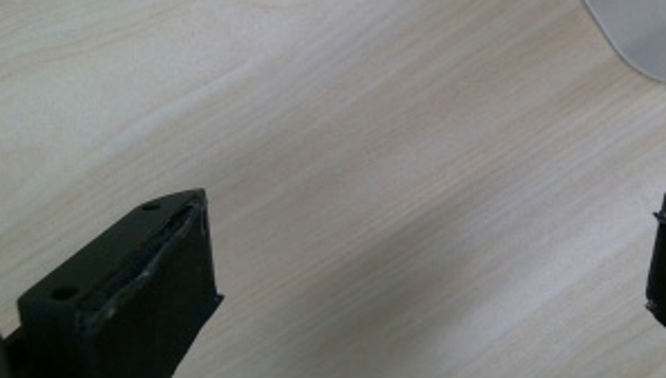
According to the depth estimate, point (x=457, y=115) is 0.165 m from the camera.
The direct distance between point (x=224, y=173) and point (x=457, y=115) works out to 0.081 m.
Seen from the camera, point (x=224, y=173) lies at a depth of 0.165 m.
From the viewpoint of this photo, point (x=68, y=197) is 0.166 m away.
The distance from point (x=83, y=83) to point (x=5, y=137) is 0.030 m.
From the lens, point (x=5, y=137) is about 0.169 m away.
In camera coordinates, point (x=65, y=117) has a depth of 0.169 m.
